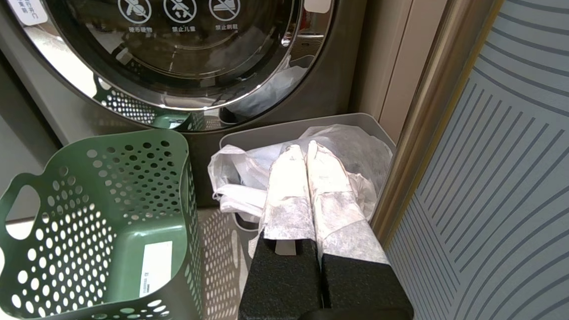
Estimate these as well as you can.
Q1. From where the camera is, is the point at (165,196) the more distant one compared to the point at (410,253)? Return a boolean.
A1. true

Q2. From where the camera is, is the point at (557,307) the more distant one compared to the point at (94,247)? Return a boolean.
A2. false

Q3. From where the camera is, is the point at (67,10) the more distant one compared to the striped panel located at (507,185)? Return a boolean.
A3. true

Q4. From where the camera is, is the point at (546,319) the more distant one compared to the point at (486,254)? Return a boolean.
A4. false

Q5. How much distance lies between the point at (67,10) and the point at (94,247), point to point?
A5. 49.7 cm

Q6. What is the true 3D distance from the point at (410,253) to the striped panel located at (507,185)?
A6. 21.6 cm

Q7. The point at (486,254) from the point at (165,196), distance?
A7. 70.9 cm

